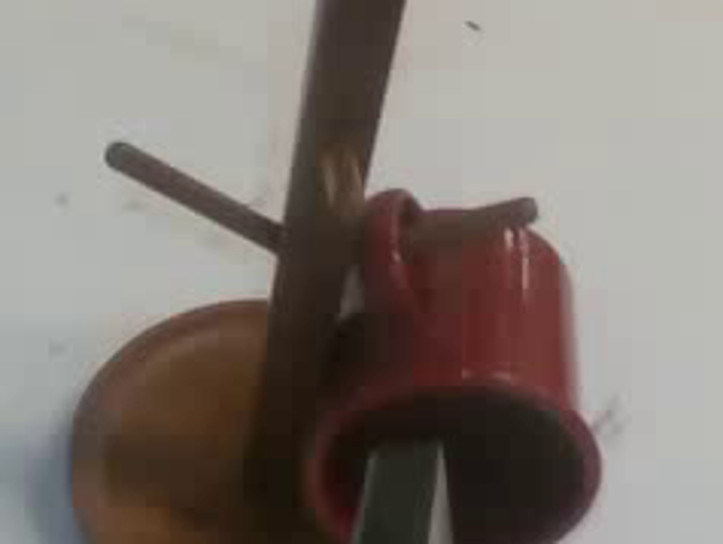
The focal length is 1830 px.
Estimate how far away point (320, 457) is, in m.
0.597
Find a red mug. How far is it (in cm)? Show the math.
Pixel: (460, 347)
Opposite edges: (336, 357), (579, 415)
Size in pixels = √((579 - 336)² + (415 - 357)²) = 250 px
Physical size ≈ 8.2 cm
Depth = focal length · physical size / size in pixels = 1830 · 8.2 / 250 = 60.0 cm
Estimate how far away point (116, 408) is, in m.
0.677
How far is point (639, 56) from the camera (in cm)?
90.7
